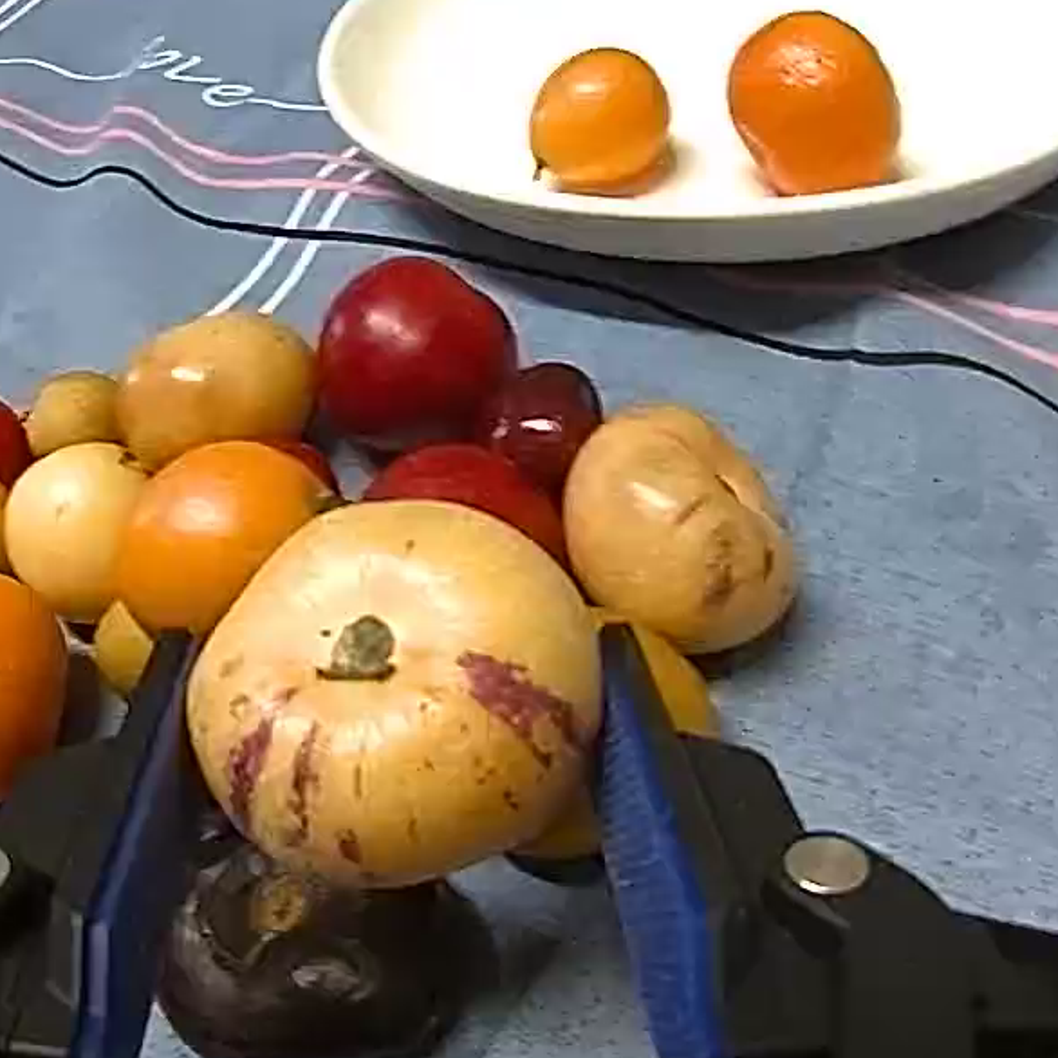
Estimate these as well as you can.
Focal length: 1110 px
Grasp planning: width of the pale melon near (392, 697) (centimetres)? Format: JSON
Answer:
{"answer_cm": 4.0}
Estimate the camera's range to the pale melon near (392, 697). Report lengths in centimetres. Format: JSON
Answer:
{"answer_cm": 9.7}
